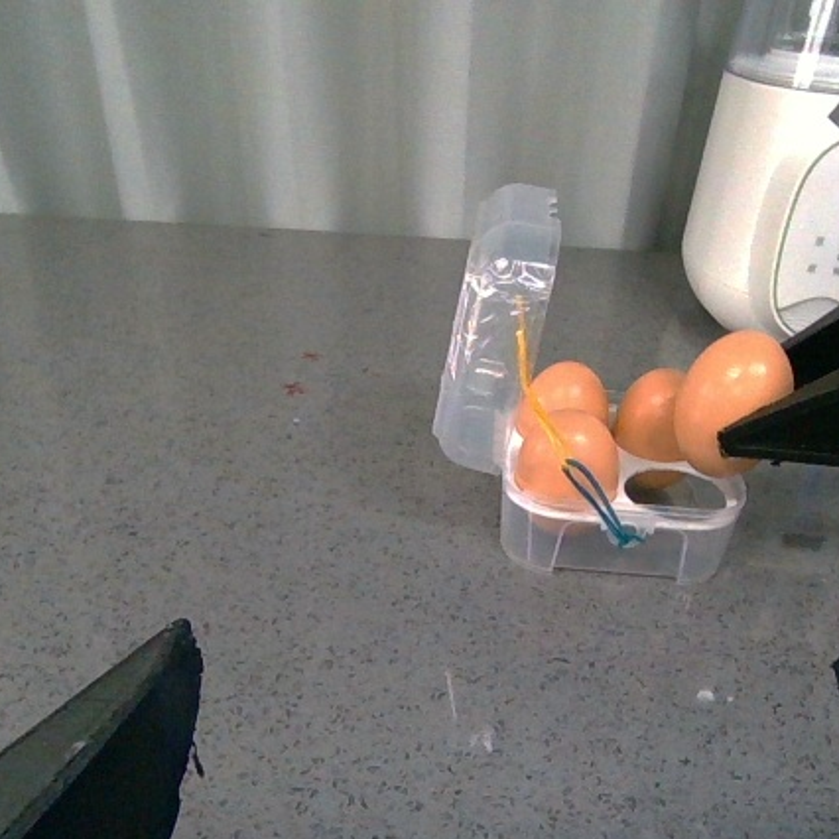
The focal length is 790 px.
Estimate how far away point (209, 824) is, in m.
0.22
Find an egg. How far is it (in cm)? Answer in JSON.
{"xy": [741, 373], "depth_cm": 28.5}
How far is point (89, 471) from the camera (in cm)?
37.4
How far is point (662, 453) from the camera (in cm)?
33.8
